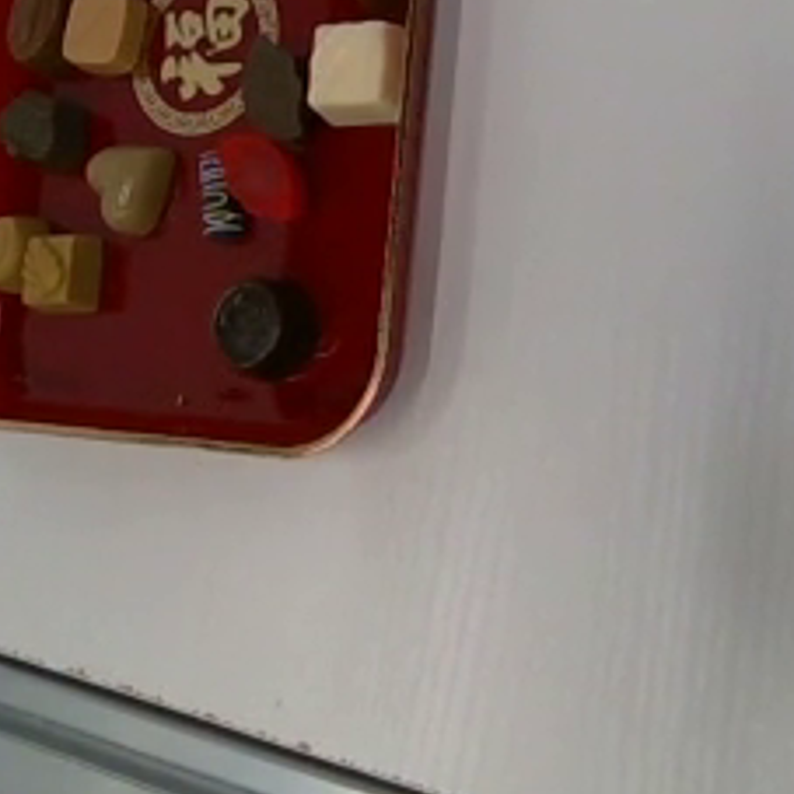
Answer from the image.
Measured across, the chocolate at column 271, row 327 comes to 0.028 metres.
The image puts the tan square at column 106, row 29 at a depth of 0.422 metres.
